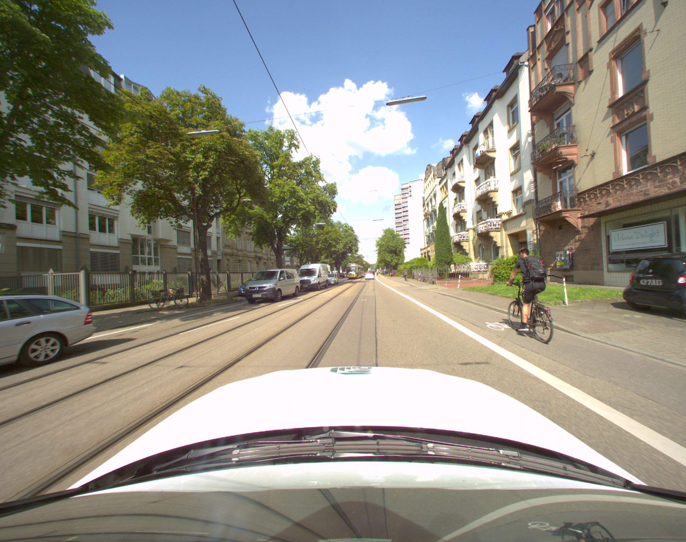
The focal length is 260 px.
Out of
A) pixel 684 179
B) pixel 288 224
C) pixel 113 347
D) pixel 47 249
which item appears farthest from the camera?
pixel 288 224

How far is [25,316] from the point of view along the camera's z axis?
17.1 ft

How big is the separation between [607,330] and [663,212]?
961cm

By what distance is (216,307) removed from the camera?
1443 cm

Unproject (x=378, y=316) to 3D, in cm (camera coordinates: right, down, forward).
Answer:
(103, 155, 868)

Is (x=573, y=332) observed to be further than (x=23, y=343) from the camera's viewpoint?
Yes

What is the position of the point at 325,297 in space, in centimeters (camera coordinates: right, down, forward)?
(-141, 171, 1606)

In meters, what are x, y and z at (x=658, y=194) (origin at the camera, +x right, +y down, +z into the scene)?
(11.42, -2.71, 9.44)

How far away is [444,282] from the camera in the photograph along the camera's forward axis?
22.2 meters

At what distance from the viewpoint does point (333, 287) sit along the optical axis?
89.4ft

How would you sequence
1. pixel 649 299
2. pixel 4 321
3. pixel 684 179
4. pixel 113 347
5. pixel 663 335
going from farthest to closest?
pixel 684 179, pixel 649 299, pixel 113 347, pixel 663 335, pixel 4 321

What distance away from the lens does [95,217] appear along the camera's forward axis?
2122 centimetres

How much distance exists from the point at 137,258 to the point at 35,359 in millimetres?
22541

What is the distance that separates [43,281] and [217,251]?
1835 cm

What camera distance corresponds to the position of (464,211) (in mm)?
30201

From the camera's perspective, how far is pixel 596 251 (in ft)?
43.7

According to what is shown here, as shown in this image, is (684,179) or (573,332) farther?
(684,179)

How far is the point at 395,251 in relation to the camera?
72.4m

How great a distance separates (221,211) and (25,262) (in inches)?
440

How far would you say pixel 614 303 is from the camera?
8.03 meters

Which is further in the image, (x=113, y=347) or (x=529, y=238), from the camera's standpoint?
(x=529, y=238)

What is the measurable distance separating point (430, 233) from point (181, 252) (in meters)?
40.5

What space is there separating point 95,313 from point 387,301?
401 inches
